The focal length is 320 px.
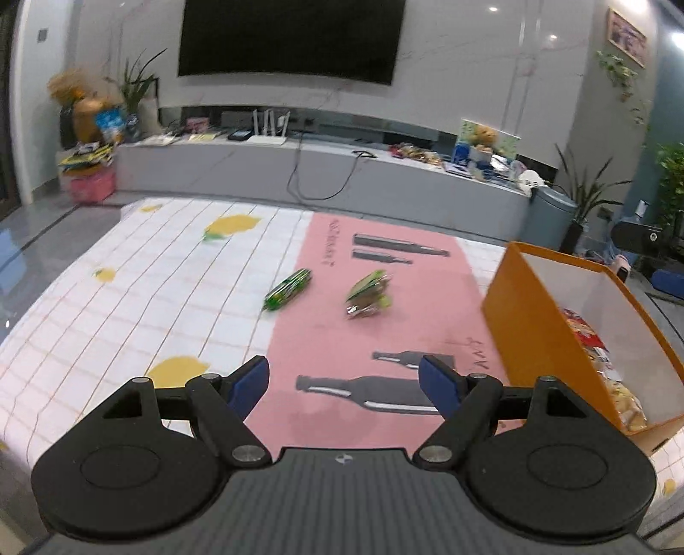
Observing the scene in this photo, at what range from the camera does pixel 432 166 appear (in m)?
1.56

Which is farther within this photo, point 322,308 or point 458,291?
point 458,291

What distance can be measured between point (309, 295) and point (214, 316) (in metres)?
0.12

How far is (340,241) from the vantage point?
53.2 centimetres

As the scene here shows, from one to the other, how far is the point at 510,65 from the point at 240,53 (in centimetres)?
147.4

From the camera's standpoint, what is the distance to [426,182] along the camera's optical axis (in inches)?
59.33

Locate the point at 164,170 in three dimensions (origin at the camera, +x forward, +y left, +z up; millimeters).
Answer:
(1494, 1004, 644)

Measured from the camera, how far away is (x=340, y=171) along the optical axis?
1500 mm

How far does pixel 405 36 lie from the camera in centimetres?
126.5

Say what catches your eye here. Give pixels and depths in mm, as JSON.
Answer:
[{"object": "white lemon-print cloth", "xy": [149, 290], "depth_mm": 368}, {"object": "wall TV", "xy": [290, 38], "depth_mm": 1229}, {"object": "pink mat", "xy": [384, 316], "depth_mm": 398}, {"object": "grey TV bench", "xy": [321, 170], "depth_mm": 1500}, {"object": "grey bin", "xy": [549, 217], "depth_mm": 1353}, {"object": "orange box", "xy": [530, 316], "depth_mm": 306}]

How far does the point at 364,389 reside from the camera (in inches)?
12.05

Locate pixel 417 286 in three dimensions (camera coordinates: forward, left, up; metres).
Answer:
(0.460, -0.106, 0.000)

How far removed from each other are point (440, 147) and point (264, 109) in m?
1.02

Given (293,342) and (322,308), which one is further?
(322,308)

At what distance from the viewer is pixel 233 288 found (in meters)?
0.40

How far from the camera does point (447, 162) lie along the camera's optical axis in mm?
1651

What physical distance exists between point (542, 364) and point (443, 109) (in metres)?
1.65

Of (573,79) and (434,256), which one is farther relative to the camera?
(573,79)
